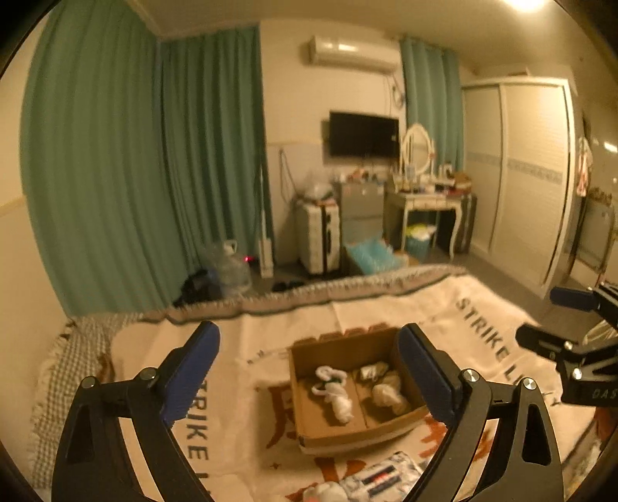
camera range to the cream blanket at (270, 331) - 571 mm
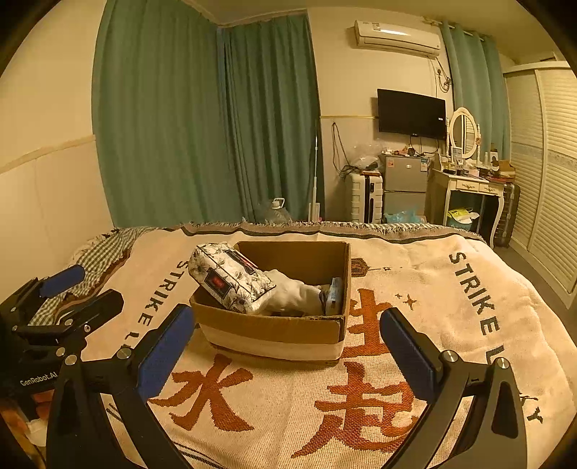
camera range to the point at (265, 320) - 250 mm
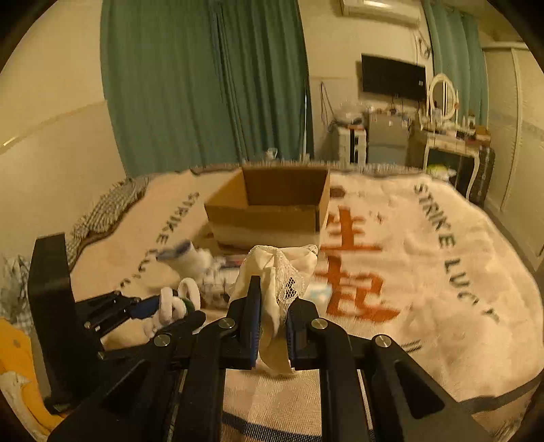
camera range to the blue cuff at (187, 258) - 286 mm
